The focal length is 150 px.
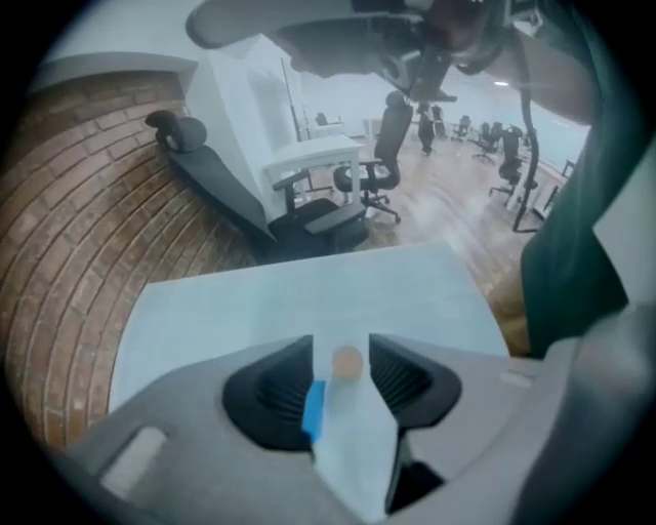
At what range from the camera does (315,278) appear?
0.237m

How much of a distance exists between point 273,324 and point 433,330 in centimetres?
20.7

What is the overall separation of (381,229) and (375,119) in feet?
15.824

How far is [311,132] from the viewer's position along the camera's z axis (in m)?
2.927

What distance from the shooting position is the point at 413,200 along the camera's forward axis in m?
1.689

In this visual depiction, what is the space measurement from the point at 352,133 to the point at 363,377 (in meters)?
5.746

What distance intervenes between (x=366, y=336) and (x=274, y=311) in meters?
0.132

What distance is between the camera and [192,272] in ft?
1.655

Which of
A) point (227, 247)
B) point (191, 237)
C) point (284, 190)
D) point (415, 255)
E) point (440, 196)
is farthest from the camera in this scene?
point (440, 196)

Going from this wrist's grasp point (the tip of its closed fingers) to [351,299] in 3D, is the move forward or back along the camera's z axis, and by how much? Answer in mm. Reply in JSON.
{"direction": "forward", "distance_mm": 96}

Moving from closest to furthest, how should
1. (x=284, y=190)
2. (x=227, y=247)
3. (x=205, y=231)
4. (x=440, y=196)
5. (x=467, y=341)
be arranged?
1. (x=467, y=341)
2. (x=205, y=231)
3. (x=227, y=247)
4. (x=284, y=190)
5. (x=440, y=196)

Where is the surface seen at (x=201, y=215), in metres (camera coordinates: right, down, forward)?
(-0.615, -0.208, 0.573)

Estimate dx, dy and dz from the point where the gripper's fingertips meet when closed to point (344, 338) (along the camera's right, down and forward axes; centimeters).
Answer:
(0.4, 4.0, 6.4)

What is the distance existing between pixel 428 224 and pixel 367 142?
4157mm

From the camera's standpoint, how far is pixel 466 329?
0.495 ft

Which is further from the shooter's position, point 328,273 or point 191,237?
point 191,237

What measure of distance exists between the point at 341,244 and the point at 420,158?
3579 mm

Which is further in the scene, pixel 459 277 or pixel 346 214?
pixel 346 214

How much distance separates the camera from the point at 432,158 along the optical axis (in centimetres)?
284.5

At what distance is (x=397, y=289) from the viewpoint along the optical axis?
20.5 cm

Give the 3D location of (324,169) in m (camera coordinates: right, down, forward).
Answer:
(-0.199, -1.769, 2.752)

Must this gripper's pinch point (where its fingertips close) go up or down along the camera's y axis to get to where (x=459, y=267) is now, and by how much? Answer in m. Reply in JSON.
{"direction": "up", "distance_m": 0.043}

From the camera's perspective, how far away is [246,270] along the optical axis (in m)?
0.270

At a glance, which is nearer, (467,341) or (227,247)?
(467,341)

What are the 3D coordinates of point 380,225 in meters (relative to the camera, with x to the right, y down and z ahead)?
(0.444, -0.345, 1.443)

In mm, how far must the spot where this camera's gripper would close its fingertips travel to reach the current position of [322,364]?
83

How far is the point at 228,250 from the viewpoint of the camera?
741 millimetres
